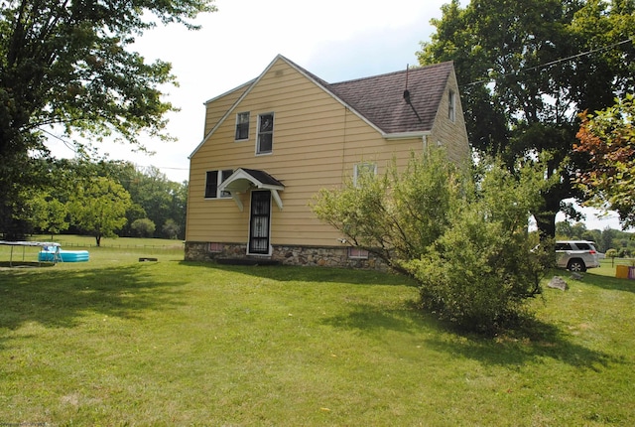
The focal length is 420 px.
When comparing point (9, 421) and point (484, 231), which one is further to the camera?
point (484, 231)

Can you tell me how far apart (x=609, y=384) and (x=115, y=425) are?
16.4 feet

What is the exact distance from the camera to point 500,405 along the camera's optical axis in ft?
13.3

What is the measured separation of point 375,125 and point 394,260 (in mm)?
6178

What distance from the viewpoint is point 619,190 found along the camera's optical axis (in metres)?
4.68

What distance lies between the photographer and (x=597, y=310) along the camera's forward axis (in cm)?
823

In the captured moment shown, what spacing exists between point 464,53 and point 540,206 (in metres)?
18.8

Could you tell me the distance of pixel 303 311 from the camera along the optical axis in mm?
7531

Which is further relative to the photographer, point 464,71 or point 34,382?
point 464,71

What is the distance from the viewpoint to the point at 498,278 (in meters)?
6.08

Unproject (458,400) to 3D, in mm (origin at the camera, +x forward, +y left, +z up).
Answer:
(4129, -1397, -1848)

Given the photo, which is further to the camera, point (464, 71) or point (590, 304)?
point (464, 71)

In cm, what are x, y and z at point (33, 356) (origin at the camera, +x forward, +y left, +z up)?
(496, 338, -170)

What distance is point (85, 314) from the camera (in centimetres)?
719

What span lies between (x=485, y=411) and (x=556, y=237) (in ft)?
12.2

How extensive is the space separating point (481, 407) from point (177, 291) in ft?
23.8

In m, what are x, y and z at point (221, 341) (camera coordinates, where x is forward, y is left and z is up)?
(5.77, 1.32, -1.76)

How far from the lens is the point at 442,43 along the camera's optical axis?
2405cm

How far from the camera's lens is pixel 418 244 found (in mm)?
7473

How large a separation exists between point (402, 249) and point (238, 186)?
29.1 feet

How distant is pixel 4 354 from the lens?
16.4 feet

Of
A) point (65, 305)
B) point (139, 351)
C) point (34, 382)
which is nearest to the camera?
point (34, 382)

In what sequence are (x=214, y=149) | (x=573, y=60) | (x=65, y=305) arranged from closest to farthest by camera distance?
(x=65, y=305) < (x=214, y=149) < (x=573, y=60)
